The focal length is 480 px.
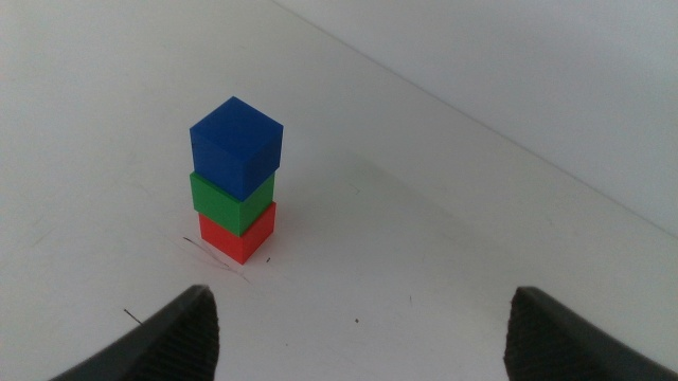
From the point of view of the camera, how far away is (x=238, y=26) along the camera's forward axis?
2.195 feet

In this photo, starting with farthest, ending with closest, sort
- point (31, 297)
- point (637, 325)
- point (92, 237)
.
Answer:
point (637, 325)
point (92, 237)
point (31, 297)

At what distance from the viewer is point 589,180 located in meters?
0.609

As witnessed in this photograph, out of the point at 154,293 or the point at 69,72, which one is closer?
the point at 154,293

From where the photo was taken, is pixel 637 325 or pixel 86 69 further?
pixel 86 69

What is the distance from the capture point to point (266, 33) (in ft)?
2.203

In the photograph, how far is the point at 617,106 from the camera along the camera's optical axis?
0.536 metres

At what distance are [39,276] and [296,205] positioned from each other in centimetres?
24.6

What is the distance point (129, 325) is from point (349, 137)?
0.314 meters

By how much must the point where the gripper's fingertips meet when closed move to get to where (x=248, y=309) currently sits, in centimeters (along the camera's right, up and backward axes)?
(-9.1, -8.0, -32.7)

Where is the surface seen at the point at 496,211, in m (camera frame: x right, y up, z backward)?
(0.184, -0.025, -0.563)

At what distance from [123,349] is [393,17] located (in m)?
0.617

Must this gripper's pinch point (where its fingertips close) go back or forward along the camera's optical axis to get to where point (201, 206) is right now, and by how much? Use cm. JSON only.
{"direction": "forward", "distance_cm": 30.6}

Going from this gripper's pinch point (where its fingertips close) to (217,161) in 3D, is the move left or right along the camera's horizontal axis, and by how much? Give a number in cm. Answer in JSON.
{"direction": "left", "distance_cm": 9.9}

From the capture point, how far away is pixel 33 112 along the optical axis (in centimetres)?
53.2

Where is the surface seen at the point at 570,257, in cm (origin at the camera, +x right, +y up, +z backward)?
(25.9, -7.6, -54.0)

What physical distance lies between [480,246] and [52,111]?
1.634 feet

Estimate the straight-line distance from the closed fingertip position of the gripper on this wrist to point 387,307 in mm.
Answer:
362

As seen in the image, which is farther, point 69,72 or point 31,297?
point 69,72

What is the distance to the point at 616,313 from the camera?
19.88 inches

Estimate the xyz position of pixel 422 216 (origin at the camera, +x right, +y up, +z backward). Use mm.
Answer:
(93, -30, -539)

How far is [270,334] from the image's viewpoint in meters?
0.435

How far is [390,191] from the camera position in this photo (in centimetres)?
55.3

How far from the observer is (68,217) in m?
0.470

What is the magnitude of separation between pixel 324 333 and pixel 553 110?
1.249 ft

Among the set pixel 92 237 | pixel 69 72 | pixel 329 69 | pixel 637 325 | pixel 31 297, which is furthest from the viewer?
pixel 329 69

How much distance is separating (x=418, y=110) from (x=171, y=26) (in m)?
0.351
